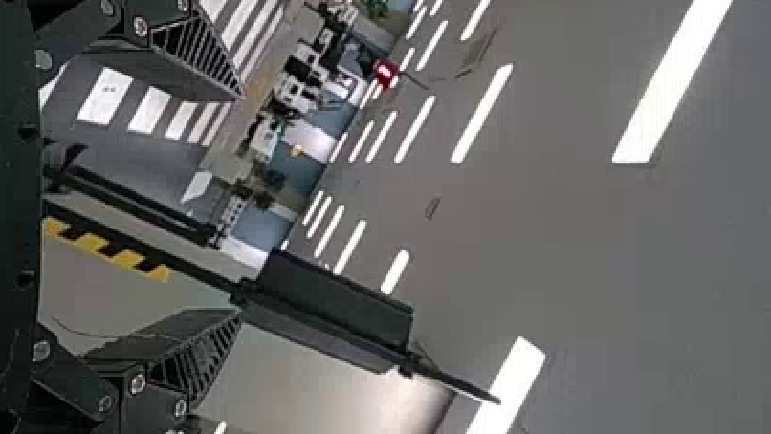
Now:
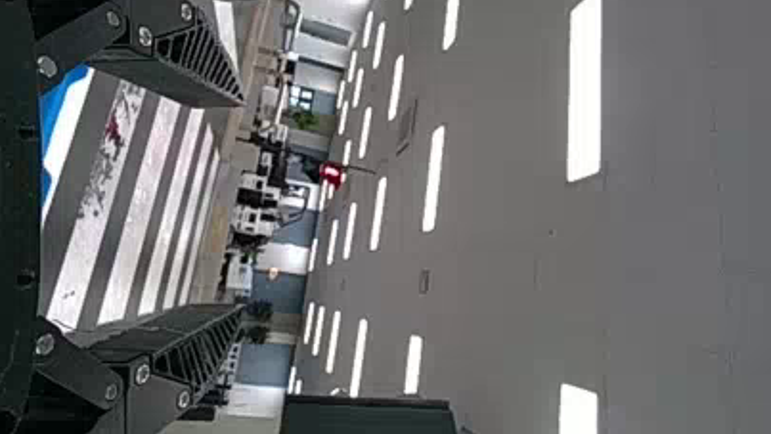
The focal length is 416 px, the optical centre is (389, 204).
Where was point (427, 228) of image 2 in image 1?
[455, 159]
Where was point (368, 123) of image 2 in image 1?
[438, 36]
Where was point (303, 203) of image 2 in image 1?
[346, 94]
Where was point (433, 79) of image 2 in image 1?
[522, 12]
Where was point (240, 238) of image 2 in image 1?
[275, 105]
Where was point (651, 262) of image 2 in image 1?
[653, 264]
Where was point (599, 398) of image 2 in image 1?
[547, 358]
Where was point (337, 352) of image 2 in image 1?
[329, 242]
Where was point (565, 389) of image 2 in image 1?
[520, 340]
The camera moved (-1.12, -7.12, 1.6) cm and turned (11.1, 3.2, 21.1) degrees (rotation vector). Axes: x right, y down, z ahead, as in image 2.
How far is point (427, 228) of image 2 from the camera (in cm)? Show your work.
Match in image 1: (455, 159)
Lens distortion: small
Corrected for the turn = (455, 159) rotated by (-11.1, -3.2, -21.1) degrees = (426, 222)
Shift in y = 222 - 228 = -6 px, too small to triangulate
Depth ≈ 469.9 cm
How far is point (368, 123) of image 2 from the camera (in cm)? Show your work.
Match in image 1: (438, 36)
Lens distortion: small
Corrected for the turn = (438, 36) rotated by (-11.1, -3.2, -21.1) degrees = (367, 121)
Shift in y = 121 - 123 = -2 px, too small to triangulate
Depth ≈ 928.1 cm
